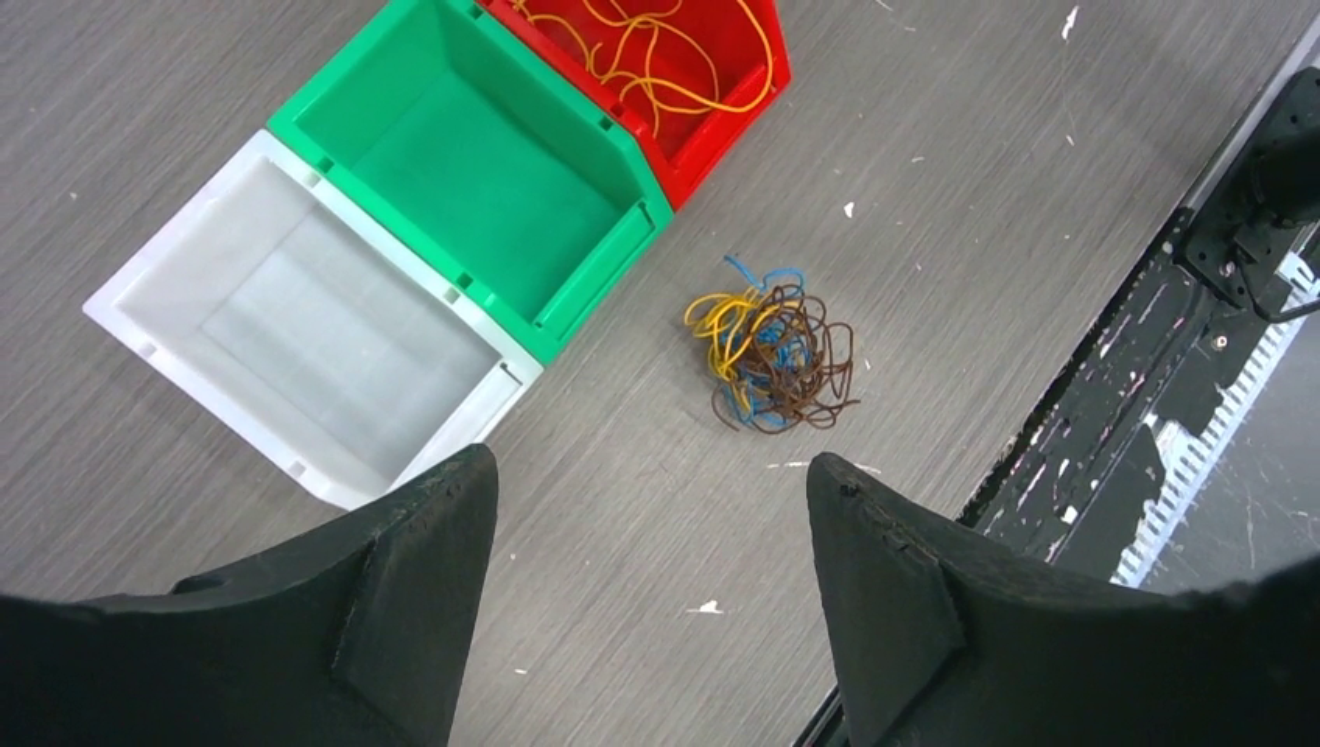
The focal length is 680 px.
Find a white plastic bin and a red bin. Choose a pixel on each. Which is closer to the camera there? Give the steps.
White plastic bin: at (273, 299), depth ~ 39.6 cm
Red bin: at (685, 73), depth ~ 44.4 cm
Comparison: 39.6 < 44.4
Closer to the camera: white plastic bin
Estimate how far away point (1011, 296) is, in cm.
47.5
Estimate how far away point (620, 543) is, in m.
0.421
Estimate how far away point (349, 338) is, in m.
0.402
